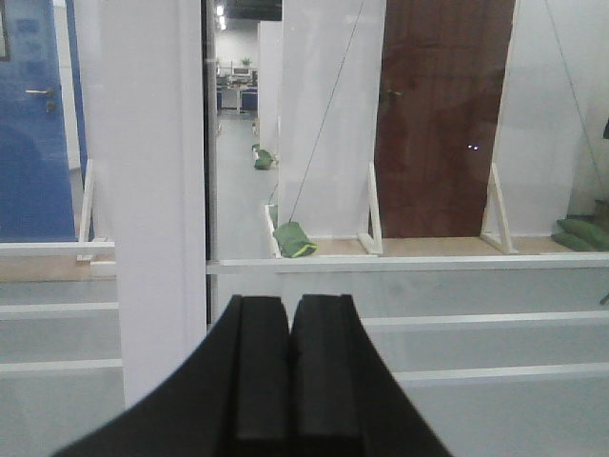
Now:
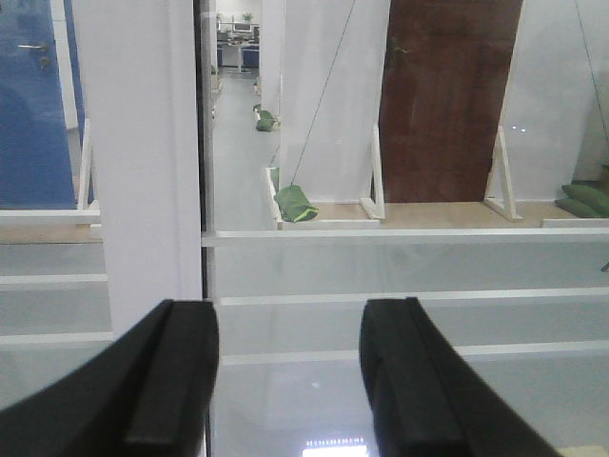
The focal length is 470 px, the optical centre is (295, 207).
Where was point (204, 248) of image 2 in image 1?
[208, 275]
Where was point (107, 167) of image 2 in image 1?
[120, 201]
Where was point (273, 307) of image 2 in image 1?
hidden
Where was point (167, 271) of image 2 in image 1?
[175, 300]
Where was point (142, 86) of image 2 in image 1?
[155, 127]
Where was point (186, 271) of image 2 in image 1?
[192, 300]
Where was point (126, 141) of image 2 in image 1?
[139, 178]
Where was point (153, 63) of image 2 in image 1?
[166, 107]
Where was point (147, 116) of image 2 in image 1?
[159, 155]
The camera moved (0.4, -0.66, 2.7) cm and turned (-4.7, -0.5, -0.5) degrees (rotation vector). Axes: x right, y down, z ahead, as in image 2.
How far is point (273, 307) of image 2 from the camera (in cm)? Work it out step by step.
Same point in image 1: hidden, so can't triangulate
Depth ≈ 45.0 cm
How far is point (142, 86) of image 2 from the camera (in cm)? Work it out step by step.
Same point in image 1: (155, 127)
Lens distortion: small
Corrected for the turn = (155, 127) rotated by (4.7, 0.5, 0.5) degrees = (158, 86)
Disparity in x = 158 − 142 = 16 px
Pixels from centre = 158 − 295 = -137 px
Depth = (focal length × move right − pixels from centre × move ahead) ÷ disparity = (470 × 0.4 − (-137) × 2.7) ÷ 16 = (188 − (-369.9)) ÷ 16 = 557.9 ÷ 16 = 34.9 cm
